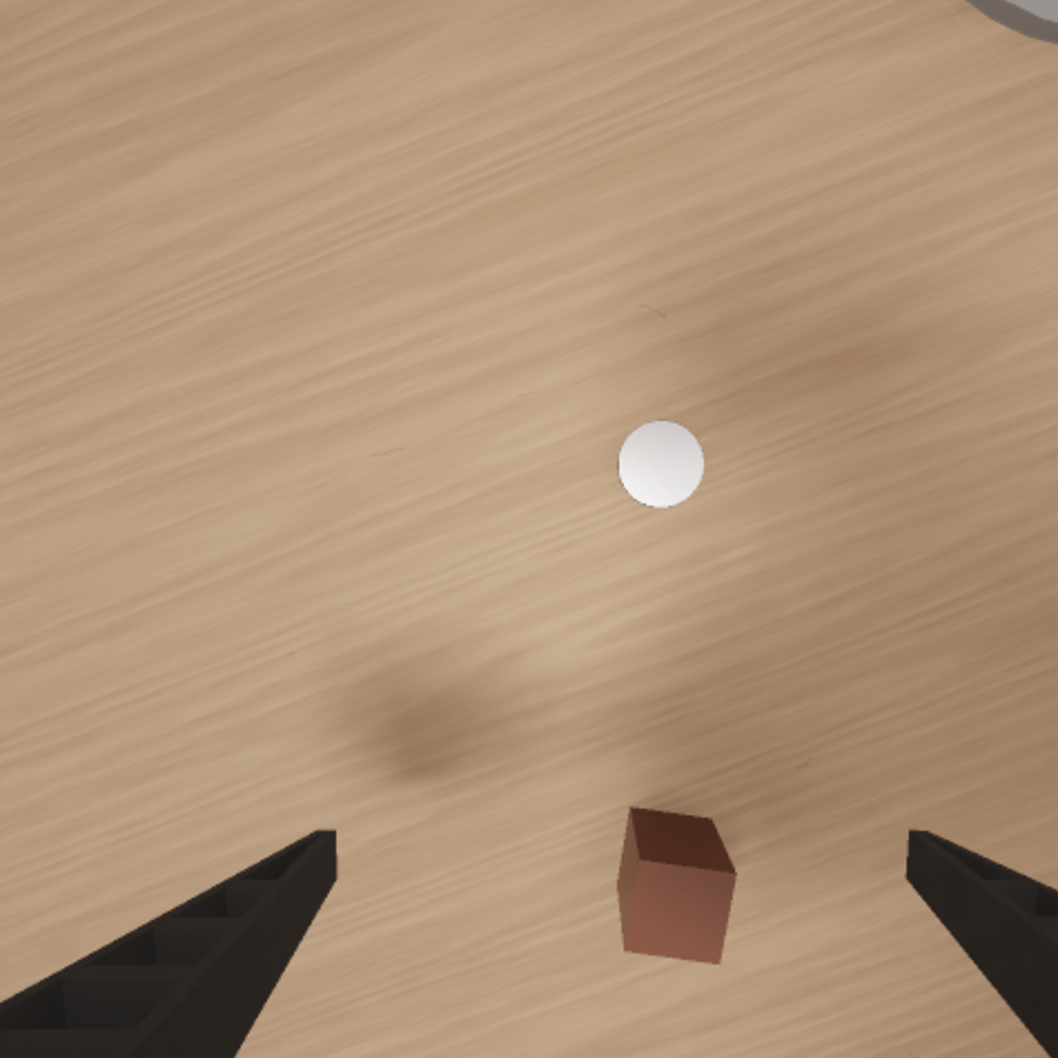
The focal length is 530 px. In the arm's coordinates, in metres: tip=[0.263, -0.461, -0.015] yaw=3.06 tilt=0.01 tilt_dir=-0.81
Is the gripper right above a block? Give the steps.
Block: pixel (673, 887)
Going straight down, the gripper lands at: (614, 784)
Offset right in the image ≈ 0.011 m
Offset up in the image ≈ -0.012 m
Image right, in the arm's axes = (cos(yaw), sin(yaw)) = (cos(3.06), sin(3.06)) = (-0.997, 0.082)
Image up, in the arm's axes = (-sin(yaw), cos(yaw)) = (-0.082, -0.997)
Move = offset right × image right + offset up × image up = 0.011 × (-0.997, 0.082) + (-0.012) × (-0.082, -0.997) = (-0.010, 0.013) m
New position = tip + move = (0.263, -0.461) + (-0.010, 0.013) = (0.253, -0.448) m
Distance to move = √((-0.010)² + 0.013²) = 0.016 m
Lined up (within 0.02 m)? 0.016 < 0.02, so yes
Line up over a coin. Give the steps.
Coin: pixel (660, 464)
Going straight down, the gripper lands at: (614, 784)
Offset right in the image ≈ 0.009 m
Offset up in the image ≈ 0.074 m
Image right, in the arm's axes = (cos(yaw), sin(yaw)) = (cos(3.06), sin(3.06)) = (-0.997, 0.082)
Image up, in the arm's axes = (-sin(yaw), cos(yaw)) = (-0.082, -0.997)
Move = offset right × image right + offset up × image up = 0.009 × (-0.997, 0.082) + 0.074 × (-0.082, -0.997) = (-0.015, -0.073) m
New position = tip + move = (0.263, -0.461) + (-0.015, -0.073) = (0.248, -0.534) m
Distance to move = √((-0.015)² + (-0.073)²) = 0.075 m
Lined up before the move (within 0.02 m)? 0.075 ≥ 0.02, so no
